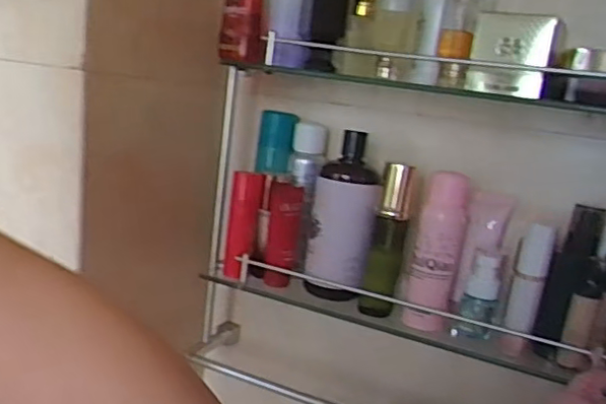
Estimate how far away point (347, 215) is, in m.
0.648
